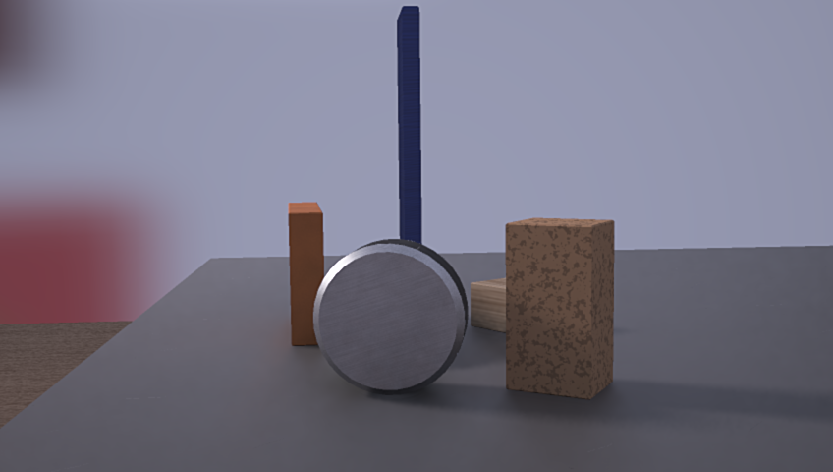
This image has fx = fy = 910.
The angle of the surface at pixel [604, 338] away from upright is 0°.
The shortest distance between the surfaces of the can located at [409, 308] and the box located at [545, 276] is 2.2 cm.
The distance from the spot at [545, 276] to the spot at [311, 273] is 19.6 cm.
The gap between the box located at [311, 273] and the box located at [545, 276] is 15.9 cm.
